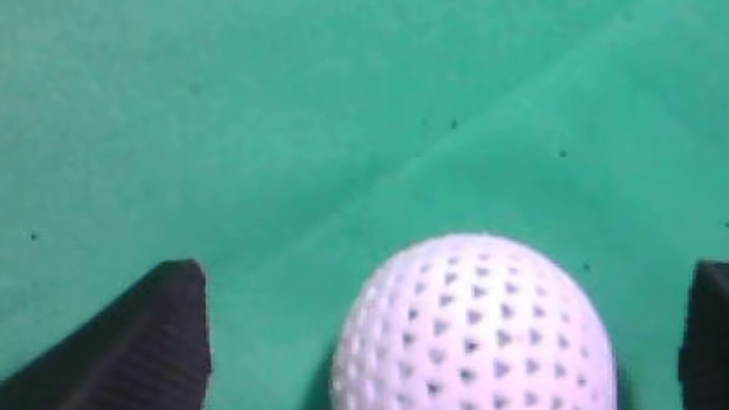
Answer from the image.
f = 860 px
Operator: how much left or right till im lined up with the ball at (473,386)
I need it in centimetres. Return JSON. Use signs: + is right.
Robot: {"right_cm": 0.2}
Operator: What distance separates the ball at (473,386) from the camera, in centimetres? Return JSON.
Robot: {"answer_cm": 10.5}
